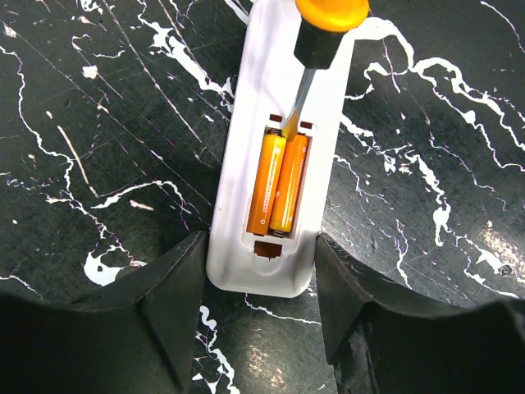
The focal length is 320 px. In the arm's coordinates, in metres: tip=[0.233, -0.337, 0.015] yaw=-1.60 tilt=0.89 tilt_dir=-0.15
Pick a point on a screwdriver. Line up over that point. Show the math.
Screwdriver: at (326, 18)
Spot straight below the gripper: (259, 241)
Error right in the picture ≈ 0.006 m
Error up in the picture ≈ 0.064 m
Picture right, in the arm's axes = (cos(yaw), sin(yaw)) = (cos(-1.60), sin(-1.60)) = (-0.029, -1.000)
Picture up, in the arm's axes = (-sin(yaw), cos(yaw)) = (1.000, -0.029)
Move = error right × picture right + error up × picture up = 0.006 × (-0.029, -1.000) + 0.064 × (1.000, -0.029) = (0.064, -0.008) m
New position = tip + move = (0.233, -0.337) + (0.064, -0.008) = (0.297, -0.345) m
Length of the move = √(0.064² + (-0.008)²) = 0.064 m
Lined up before moving (within 0.02 m)? 0.064 ≥ 0.02, so no
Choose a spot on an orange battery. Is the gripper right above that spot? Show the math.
Orange battery: at (272, 151)
Spot straight below the gripper: (259, 241)
Error right in the picture ≈ 0.003 m
Error up in the picture ≈ 0.040 m
Picture right, in the arm's axes = (cos(yaw), sin(yaw)) = (cos(-1.60), sin(-1.60)) = (-0.029, -1.000)
Picture up, in the arm's axes = (-sin(yaw), cos(yaw)) = (1.000, -0.029)
Move = error right × picture right + error up × picture up = 0.003 × (-0.029, -1.000) + 0.040 × (1.000, -0.029) = (0.040, -0.004) m
New position = tip + move = (0.233, -0.337) + (0.040, -0.004) = (0.273, -0.341) m
Length of the move = √(0.040² + (-0.004)²) = 0.040 m
Lined up (within 0.02 m)? 0.040 ≥ 0.02, so no
